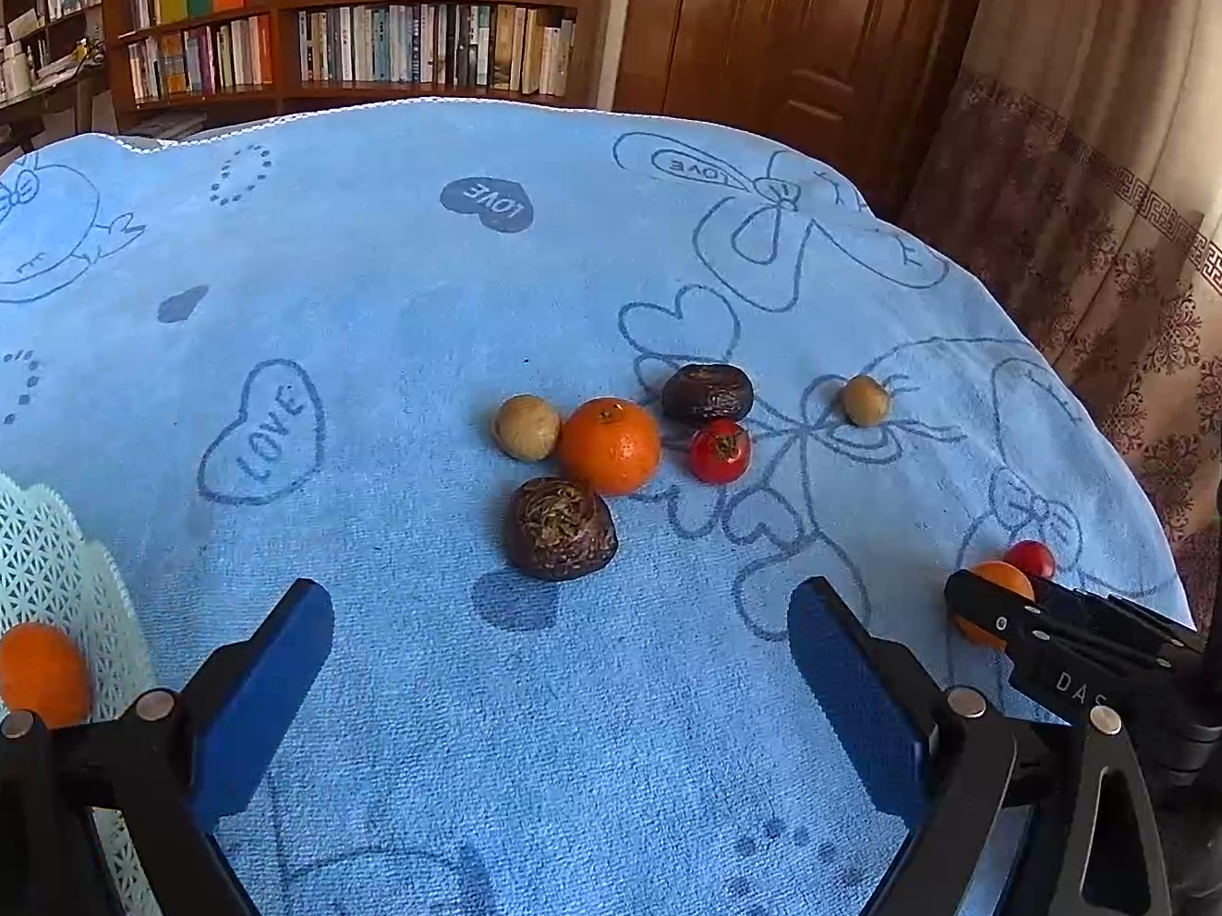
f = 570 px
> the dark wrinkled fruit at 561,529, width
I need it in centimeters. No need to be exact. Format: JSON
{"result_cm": 4}
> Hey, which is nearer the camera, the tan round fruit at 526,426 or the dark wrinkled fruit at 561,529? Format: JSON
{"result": "dark wrinkled fruit"}
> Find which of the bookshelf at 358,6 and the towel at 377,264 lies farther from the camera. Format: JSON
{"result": "bookshelf"}
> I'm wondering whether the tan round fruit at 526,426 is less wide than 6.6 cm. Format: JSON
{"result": true}
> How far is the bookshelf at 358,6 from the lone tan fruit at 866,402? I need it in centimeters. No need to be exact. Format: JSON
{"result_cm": 148}
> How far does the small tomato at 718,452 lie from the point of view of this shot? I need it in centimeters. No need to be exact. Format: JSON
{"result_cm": 22}
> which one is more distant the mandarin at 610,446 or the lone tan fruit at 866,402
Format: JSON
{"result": "lone tan fruit"}
